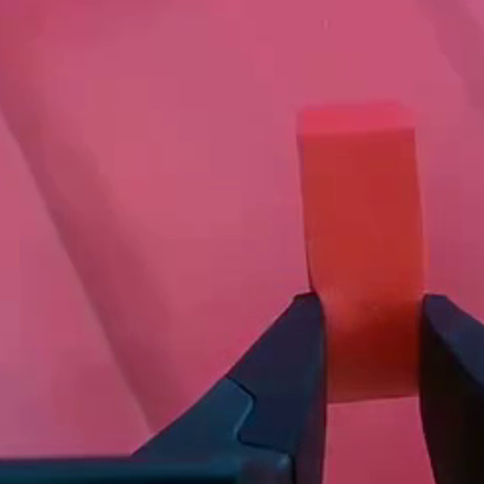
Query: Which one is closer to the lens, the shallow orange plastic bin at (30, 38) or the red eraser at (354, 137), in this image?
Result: The red eraser.
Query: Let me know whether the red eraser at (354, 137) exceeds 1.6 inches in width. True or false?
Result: False.
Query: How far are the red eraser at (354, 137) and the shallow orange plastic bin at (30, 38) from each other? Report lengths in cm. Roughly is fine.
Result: 11 centimeters.
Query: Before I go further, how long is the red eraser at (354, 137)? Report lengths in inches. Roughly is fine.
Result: 2 inches.
